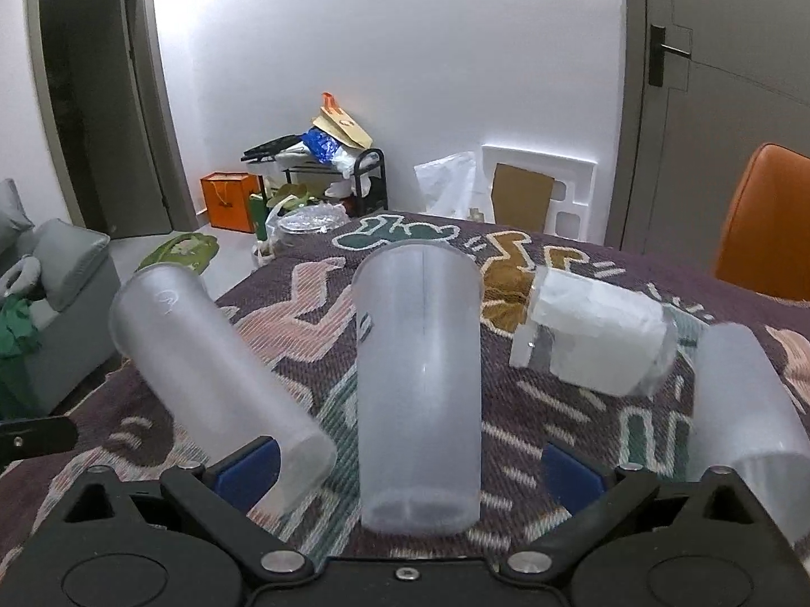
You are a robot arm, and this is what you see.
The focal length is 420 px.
Q1. is the frosted plastic cup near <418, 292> less than 0.03 meters across
A: No B: Yes
A1. A: No

Q2. So in this shot, is the patterned rug-like cloth near <293, 310> right or left of the frosted plastic cup?
A: left B: right
A2. A: left

Q3. To get to the frosted plastic cup, which way along the depth axis does the patterned rug-like cloth near <293, 310> move, closer to the camera or farther from it?
A: closer B: farther
A3. A: closer

